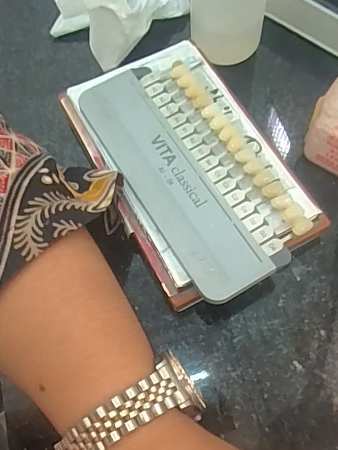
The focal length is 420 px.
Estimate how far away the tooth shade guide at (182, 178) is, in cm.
22.7
